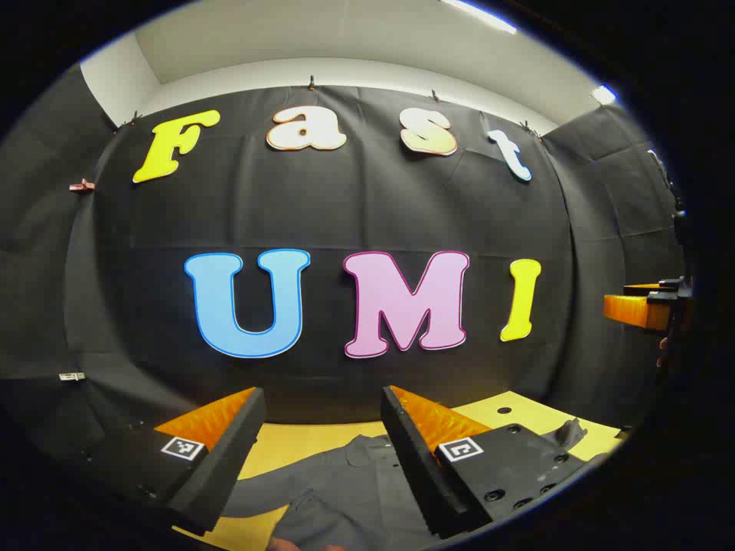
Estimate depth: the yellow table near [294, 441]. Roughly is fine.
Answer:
I'd say 543mm.
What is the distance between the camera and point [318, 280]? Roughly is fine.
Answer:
Depth: 593mm.
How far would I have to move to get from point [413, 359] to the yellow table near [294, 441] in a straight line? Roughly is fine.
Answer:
The distance is about 452mm.
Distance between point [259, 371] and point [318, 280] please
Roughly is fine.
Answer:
I'd say 331mm.
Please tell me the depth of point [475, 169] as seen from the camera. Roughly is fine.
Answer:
Close to 701mm.
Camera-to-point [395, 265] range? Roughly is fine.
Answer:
630mm, roughly.
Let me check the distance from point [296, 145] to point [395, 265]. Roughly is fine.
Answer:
Close to 480mm.
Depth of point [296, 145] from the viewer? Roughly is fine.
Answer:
Approximately 597mm.
